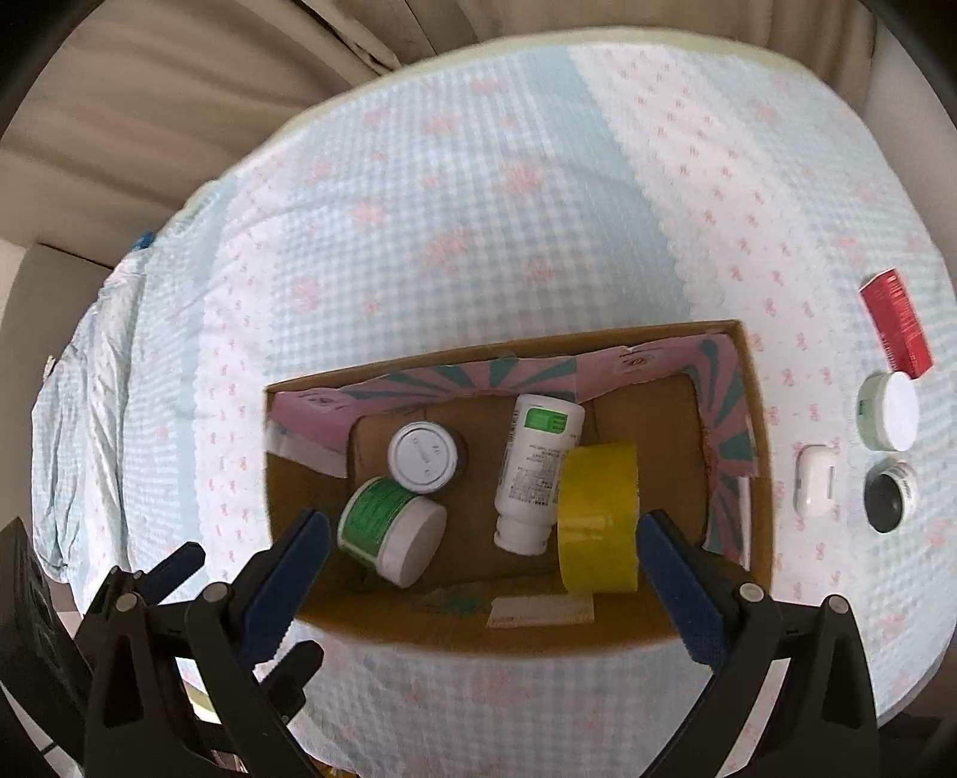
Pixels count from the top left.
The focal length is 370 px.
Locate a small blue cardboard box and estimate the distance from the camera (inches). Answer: This image doesn't seem to have a small blue cardboard box in it.
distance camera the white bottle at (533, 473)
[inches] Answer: Approximately 8.7 in.
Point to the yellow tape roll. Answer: (599, 516)
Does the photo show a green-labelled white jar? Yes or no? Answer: Yes
